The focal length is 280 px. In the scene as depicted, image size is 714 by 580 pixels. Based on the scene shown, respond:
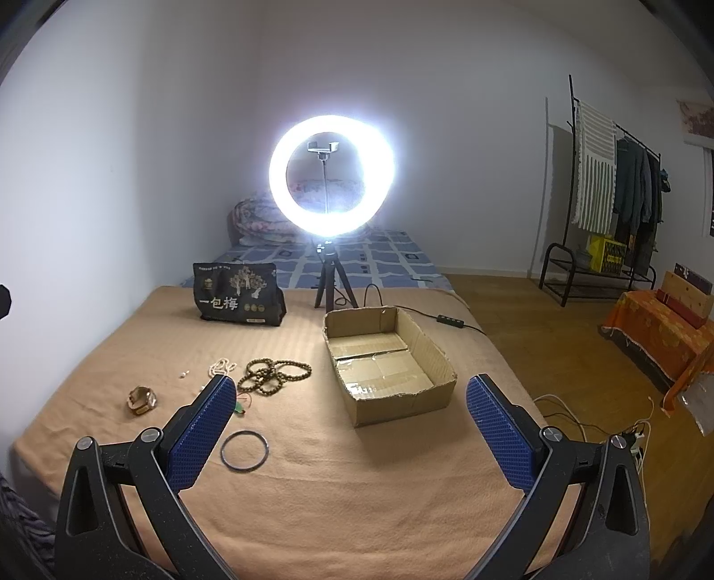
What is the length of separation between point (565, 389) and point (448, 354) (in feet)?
2.488

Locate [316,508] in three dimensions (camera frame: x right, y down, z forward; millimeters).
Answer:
(-41, 248, 249)

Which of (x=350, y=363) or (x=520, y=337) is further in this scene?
(x=520, y=337)

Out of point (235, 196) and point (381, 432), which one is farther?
point (235, 196)

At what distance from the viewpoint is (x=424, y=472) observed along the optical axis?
0.970 ft

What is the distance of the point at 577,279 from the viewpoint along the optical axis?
182.2cm

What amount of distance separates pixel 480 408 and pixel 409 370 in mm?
405

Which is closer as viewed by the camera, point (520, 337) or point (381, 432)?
point (381, 432)

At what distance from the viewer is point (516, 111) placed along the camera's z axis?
1414mm

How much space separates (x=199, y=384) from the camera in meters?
0.426

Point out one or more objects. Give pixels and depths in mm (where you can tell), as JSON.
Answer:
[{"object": "empty cardboard box", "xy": [440, 362], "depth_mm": 436}, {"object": "metal bangle", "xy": [244, 451]}]

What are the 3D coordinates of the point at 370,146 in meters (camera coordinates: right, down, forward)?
(0.037, -0.299, 0.487)

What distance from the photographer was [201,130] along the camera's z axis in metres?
0.892

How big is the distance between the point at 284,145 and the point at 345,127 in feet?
0.442

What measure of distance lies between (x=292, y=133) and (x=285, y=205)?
162 millimetres

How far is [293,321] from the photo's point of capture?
2.143 ft

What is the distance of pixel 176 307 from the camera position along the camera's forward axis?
687mm

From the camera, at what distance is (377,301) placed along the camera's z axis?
2.495 feet
